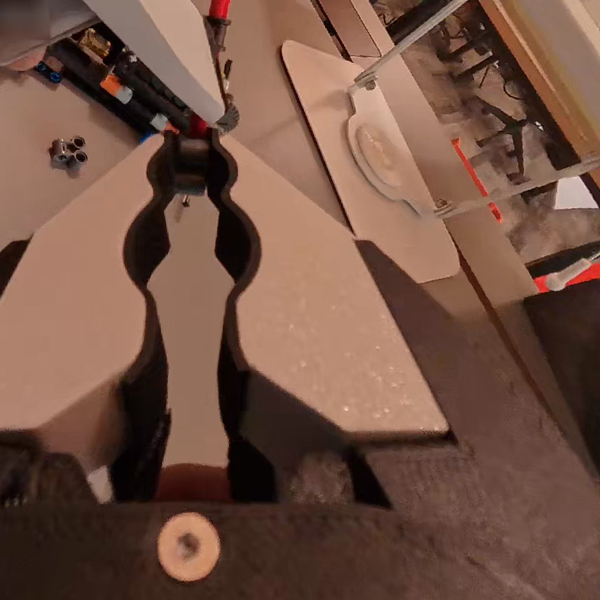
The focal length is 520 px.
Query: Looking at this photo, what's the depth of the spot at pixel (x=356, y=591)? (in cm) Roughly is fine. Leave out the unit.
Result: 6
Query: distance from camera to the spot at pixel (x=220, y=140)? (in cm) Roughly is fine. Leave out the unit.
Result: 12
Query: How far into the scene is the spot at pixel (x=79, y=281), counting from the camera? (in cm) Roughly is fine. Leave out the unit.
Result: 8
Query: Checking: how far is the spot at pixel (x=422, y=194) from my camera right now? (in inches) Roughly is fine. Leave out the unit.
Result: 20
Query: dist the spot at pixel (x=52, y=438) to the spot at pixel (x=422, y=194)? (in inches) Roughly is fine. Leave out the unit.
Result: 19
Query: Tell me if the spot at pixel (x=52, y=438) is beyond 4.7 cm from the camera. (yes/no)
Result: yes
